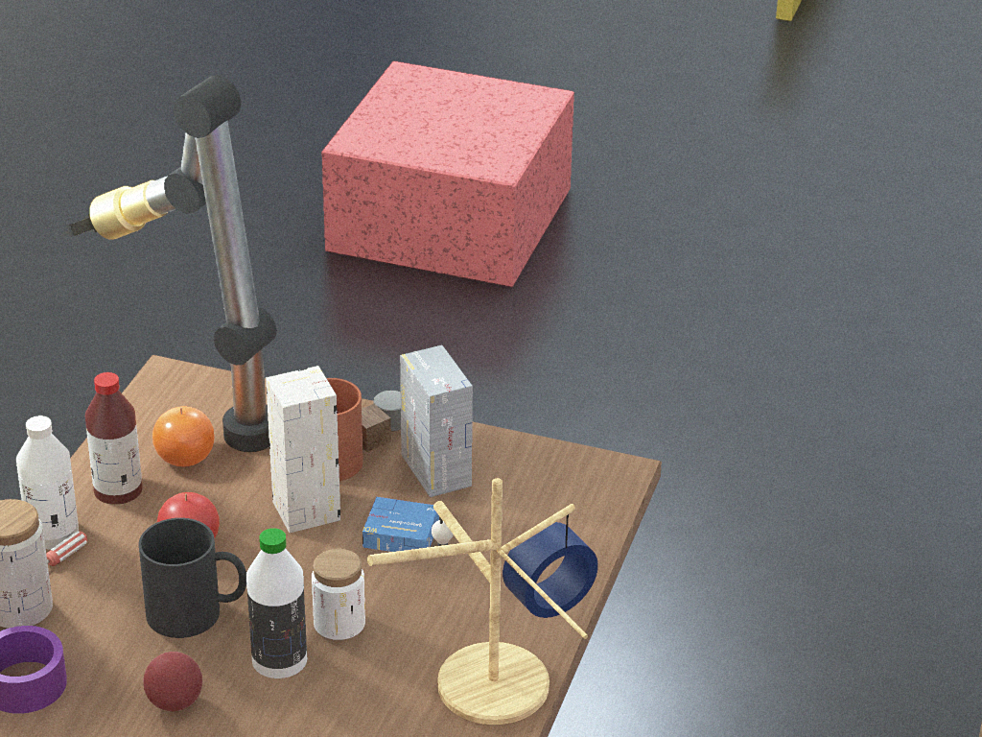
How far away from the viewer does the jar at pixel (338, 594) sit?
8.5ft

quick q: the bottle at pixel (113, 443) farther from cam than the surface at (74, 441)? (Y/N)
N

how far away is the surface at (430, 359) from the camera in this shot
9.3ft

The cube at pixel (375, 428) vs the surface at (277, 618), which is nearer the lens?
the surface at (277, 618)

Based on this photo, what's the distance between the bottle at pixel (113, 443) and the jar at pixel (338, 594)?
1.3ft

